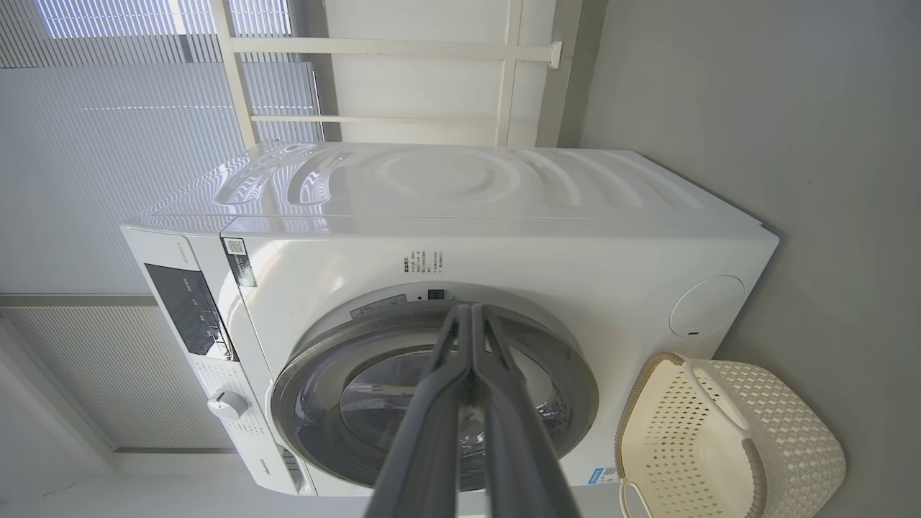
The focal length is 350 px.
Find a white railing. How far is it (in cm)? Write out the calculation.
Position in the image: (506, 51)
Endpoints: (226, 74), (514, 74)
Span in pixels = 514 - 226 = 288 px
Real span ~ 82.2 cm
Depth = focal length * real span / span in pixels = 350 * 82.2 / 288 = 99.9 cm
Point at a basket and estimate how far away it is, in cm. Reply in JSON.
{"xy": [727, 452], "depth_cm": 52.6}
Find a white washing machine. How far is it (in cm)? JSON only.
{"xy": [314, 254], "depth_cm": 39.0}
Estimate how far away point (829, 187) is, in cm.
36.1
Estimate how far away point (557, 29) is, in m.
0.978
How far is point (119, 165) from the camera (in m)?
1.157
